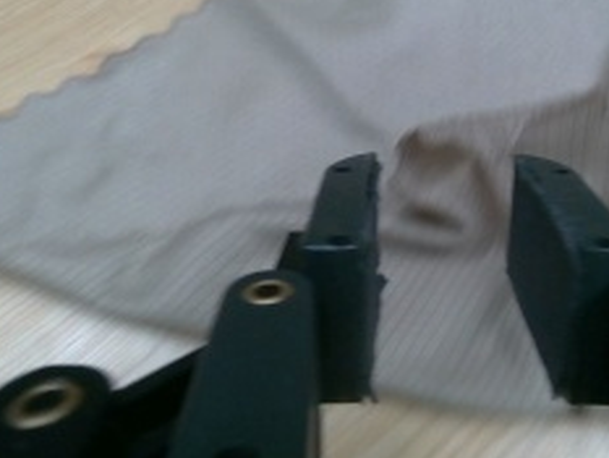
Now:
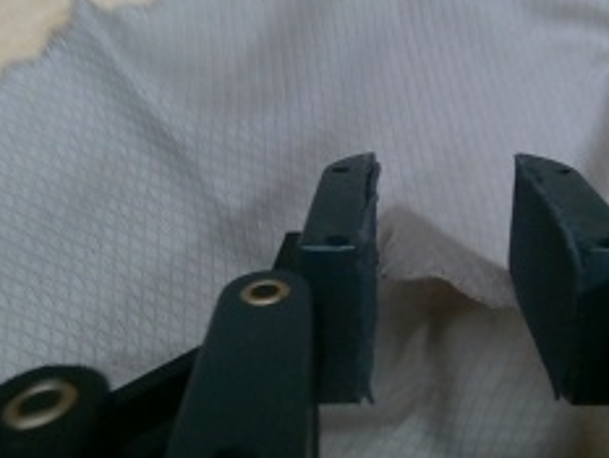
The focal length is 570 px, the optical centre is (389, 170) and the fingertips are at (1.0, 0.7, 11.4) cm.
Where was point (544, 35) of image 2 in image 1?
out of view
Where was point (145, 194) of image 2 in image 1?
[283, 92]
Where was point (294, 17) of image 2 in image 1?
out of view
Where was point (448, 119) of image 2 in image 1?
[498, 37]
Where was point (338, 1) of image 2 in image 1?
out of view
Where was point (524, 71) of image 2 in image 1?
[554, 2]
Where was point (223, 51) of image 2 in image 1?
out of view
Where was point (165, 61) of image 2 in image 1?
[288, 6]
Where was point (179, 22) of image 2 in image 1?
out of view
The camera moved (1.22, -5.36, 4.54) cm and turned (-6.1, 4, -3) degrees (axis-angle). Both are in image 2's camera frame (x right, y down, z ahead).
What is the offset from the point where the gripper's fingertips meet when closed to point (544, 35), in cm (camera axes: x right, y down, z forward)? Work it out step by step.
In image 1: out of view, so can't triangulate
Depth ≈ 16.7 cm
Right of the camera = (x − centre x) × depth ÷ focal length = (544 − 389) × 16.7 ÷ 570 = 4.5 cm
Down from the camera = (y − centre y) × depth ÷ focal length = (35 − 170) × 16.7 ÷ 570 = -4.0 cm
Offset = (right, down, depth) − fingertips = (4.5, -4.0, 16.7) − (1.0, 0.7, 11.4) = (3.5, -4.7, 5.3) cm
Is that point where the fingertips would close? no
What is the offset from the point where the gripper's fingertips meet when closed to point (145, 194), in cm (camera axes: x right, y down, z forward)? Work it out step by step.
In image 1: (283, 92)
Lens distortion: small
Without the rotation = (283, 92) rotated by (6.1, -4, 3) degrees = (245, 21)
Shift in y = 21 − 194 = -173 px
Pixels from centre = 21 − 170 = -149 px
Depth = (focal length × move down − pixels from centre × move ahead) ÷ shift = (570 × (-5.36) − (-149) × 4.54) ÷ (-173) = (-3055.2 − (-676.46)) ÷ (-173) = -2378.74 ÷ (-173) = 13.7 cm
Right of the camera = (x − centre x) × depth ÷ focal length = (145 − 389) × 13.7 ÷ 570 = -5.9 cm
Down from the camera = (y − centre y) × depth ÷ focal length = (194 − 170) × 13.7 ÷ 570 = 0.6 cm
Offset = (right, down, depth) − fingertips = (-5.9, 0.6, 13.7) − (1.0, 0.7, 11.4) = (-6.9, -0.1, 2.3) cm
Is that point where the fingertips would close? no
